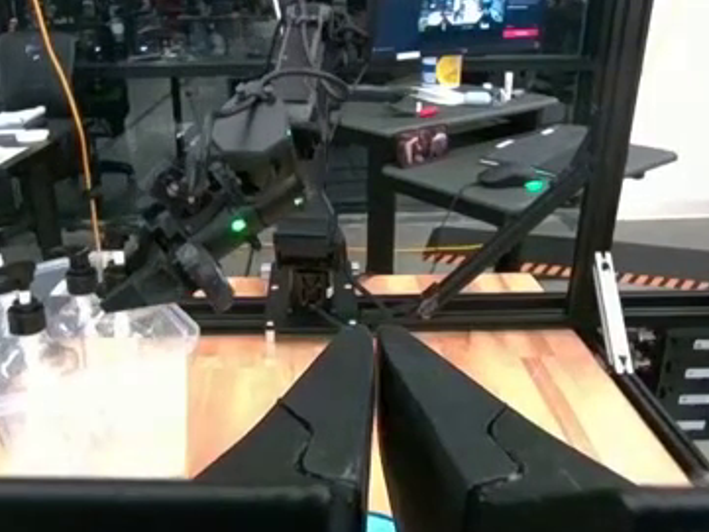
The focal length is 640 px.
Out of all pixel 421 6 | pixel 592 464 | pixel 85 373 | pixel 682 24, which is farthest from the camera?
pixel 682 24

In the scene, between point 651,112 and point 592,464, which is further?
point 651,112

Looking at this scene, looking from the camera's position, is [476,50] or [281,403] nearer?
[281,403]

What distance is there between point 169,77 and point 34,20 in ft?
2.491

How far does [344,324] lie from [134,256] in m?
0.342

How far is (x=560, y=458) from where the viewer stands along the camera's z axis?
0.064 metres

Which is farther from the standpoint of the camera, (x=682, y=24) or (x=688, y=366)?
(x=682, y=24)

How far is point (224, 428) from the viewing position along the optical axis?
65.7 centimetres

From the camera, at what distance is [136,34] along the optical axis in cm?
342.6

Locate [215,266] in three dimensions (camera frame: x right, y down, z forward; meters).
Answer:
(-0.111, 0.000, 0.498)

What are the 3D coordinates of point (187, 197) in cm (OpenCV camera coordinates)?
(-13.9, -5.7, 51.8)

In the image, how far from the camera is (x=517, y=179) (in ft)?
4.016

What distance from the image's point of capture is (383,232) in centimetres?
139.1

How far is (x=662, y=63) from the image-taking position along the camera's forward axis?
3.392 metres

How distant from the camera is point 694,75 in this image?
3.417 metres

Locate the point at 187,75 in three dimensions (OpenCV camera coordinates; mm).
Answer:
(-928, -1057, 3439)

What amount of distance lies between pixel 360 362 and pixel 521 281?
91.0 centimetres

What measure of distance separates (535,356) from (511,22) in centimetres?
99.5

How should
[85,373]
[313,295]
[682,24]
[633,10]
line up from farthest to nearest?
[682,24]
[313,295]
[633,10]
[85,373]

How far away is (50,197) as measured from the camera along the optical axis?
226.9cm

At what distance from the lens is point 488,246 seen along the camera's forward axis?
83.8 centimetres

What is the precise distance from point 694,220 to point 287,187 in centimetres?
371.1

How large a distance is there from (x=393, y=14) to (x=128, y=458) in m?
1.010
